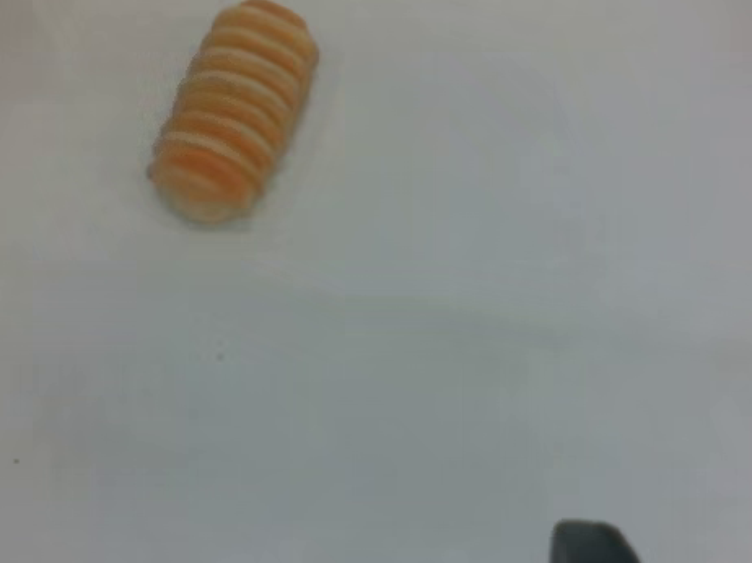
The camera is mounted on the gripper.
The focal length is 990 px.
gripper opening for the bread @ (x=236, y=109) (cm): 6.5
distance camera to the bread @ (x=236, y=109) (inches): 20.1
